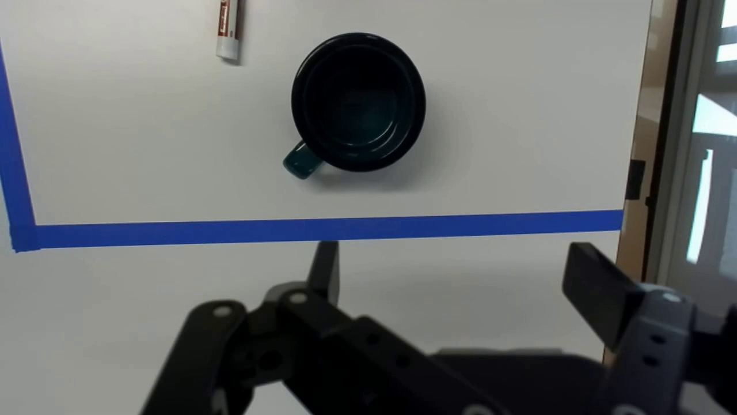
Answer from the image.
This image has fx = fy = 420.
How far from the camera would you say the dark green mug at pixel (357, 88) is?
The camera is 0.395 m from the dark green mug at pixel (357, 88).
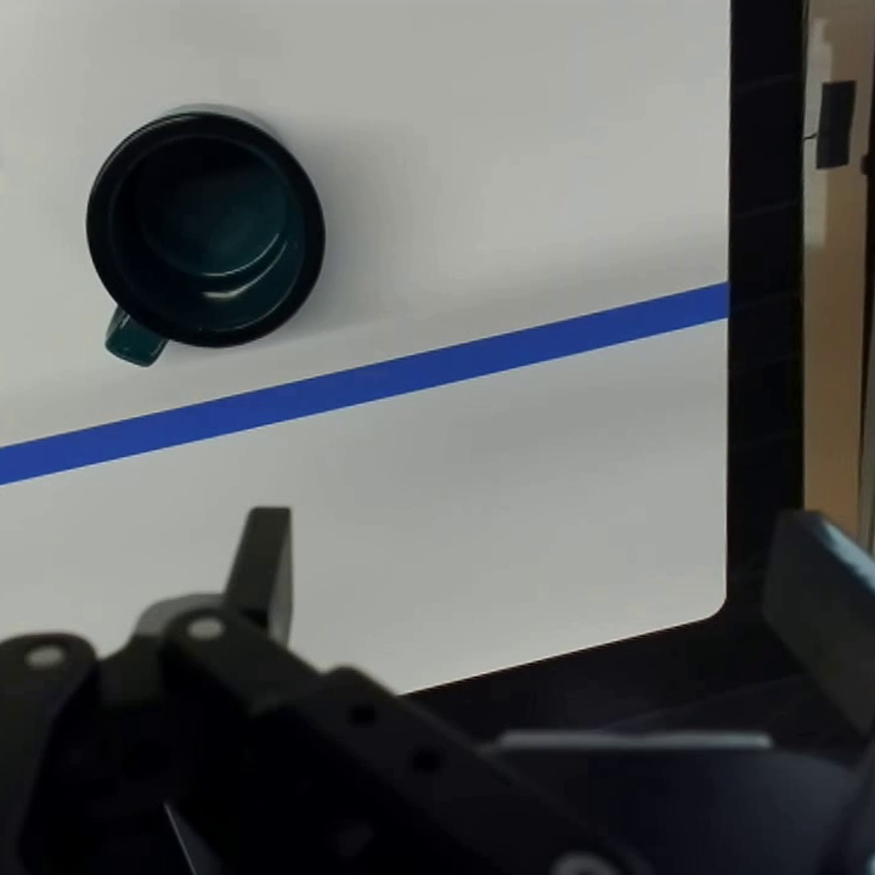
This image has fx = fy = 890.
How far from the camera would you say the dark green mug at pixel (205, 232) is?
The camera is 0.471 m from the dark green mug at pixel (205, 232).
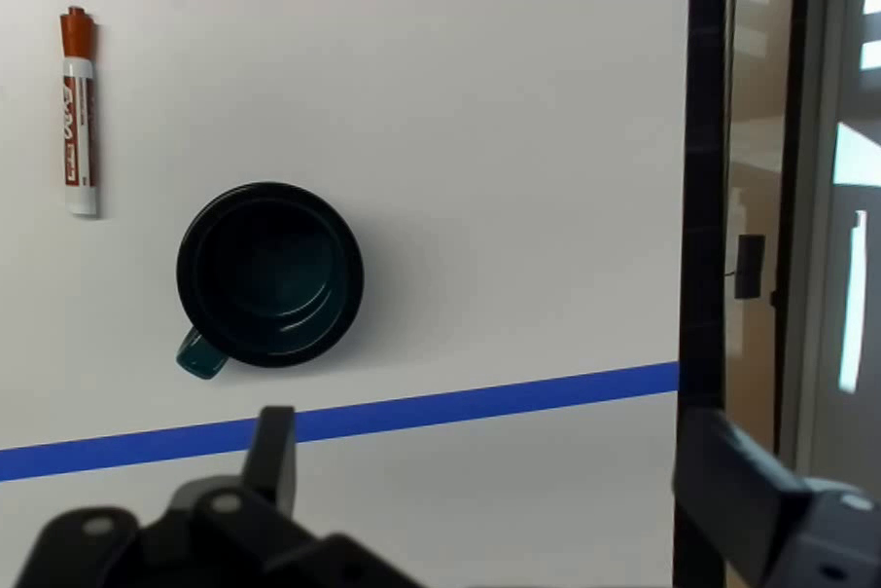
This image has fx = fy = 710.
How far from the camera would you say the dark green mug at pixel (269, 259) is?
The camera is 0.470 m from the dark green mug at pixel (269, 259).
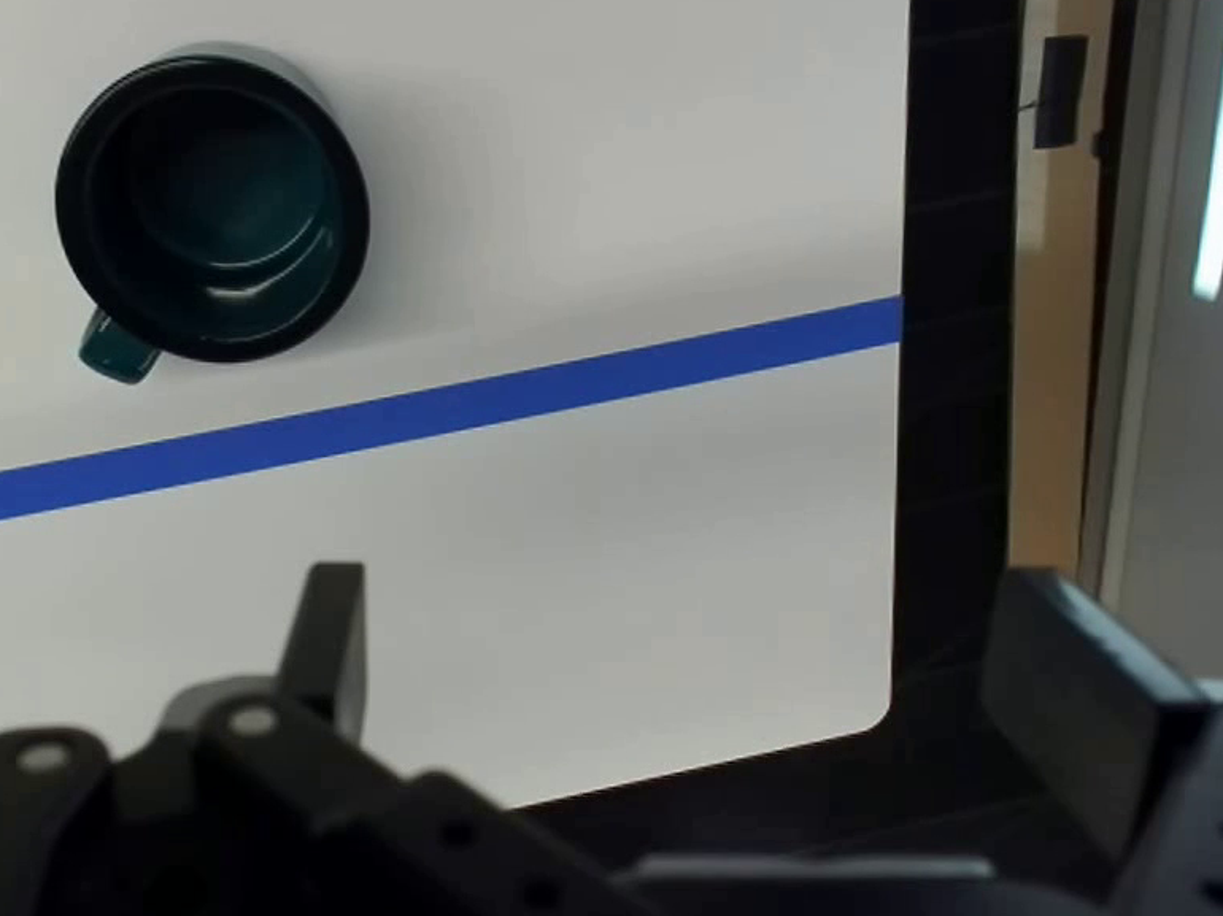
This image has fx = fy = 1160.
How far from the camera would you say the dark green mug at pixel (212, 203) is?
The camera is 0.467 m from the dark green mug at pixel (212, 203).
